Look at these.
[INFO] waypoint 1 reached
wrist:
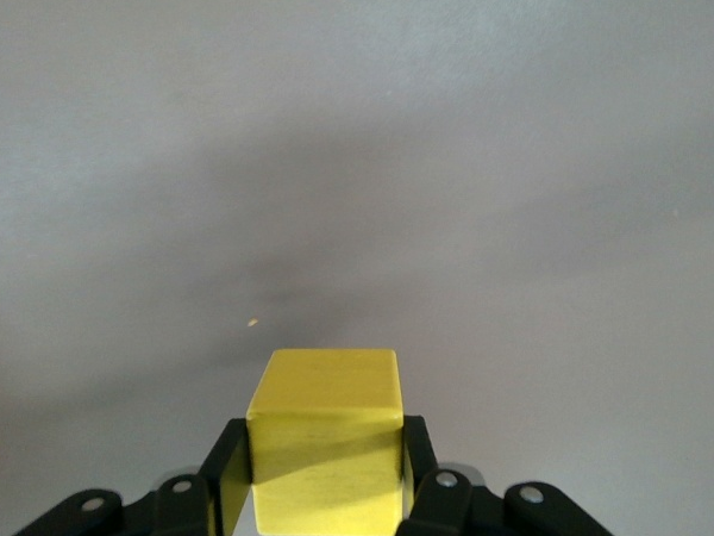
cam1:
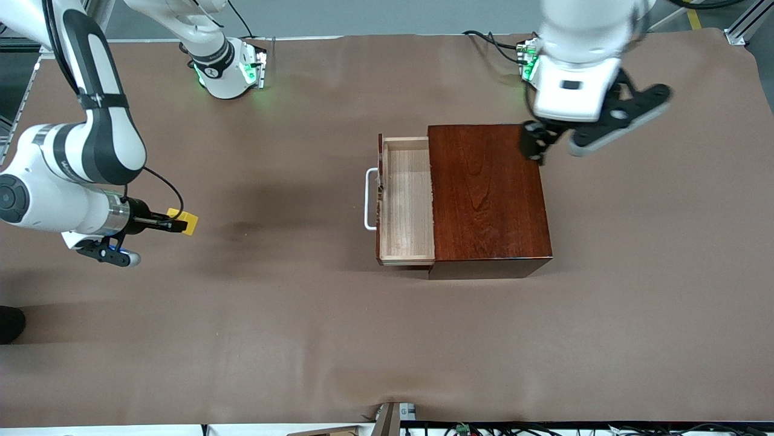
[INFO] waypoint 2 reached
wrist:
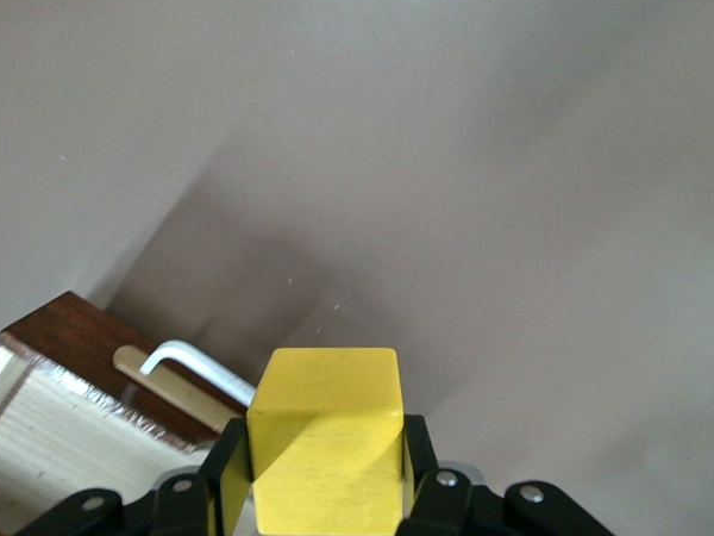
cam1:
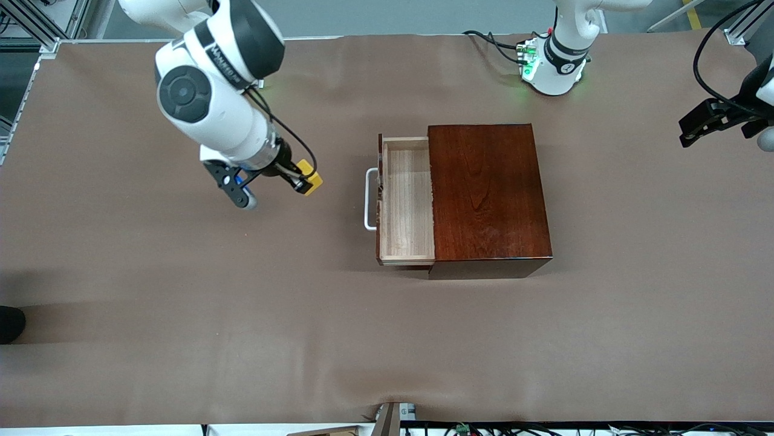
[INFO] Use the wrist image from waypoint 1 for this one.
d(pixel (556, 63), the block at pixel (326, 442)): 10.4 inches
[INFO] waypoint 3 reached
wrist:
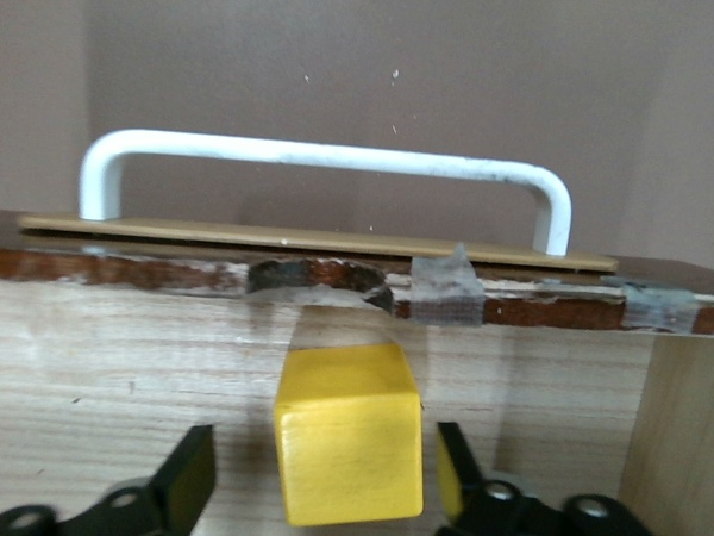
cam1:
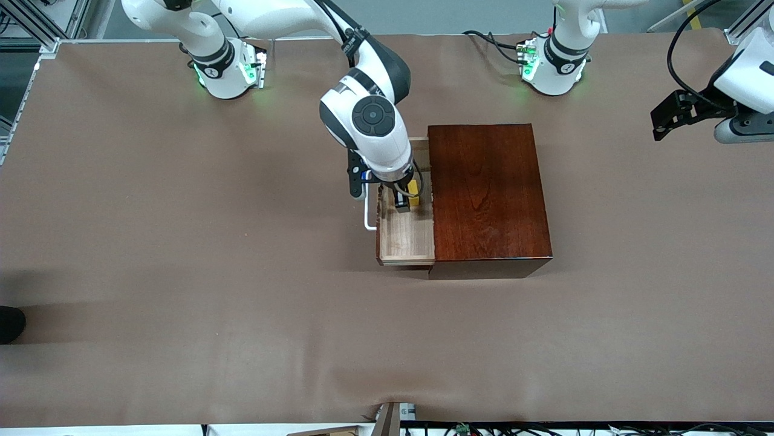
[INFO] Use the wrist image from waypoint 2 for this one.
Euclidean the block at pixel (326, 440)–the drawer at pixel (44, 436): 13.7 inches
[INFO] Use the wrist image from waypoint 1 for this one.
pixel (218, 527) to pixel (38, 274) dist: 12.5 inches
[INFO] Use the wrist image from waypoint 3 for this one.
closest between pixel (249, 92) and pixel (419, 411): pixel (419, 411)
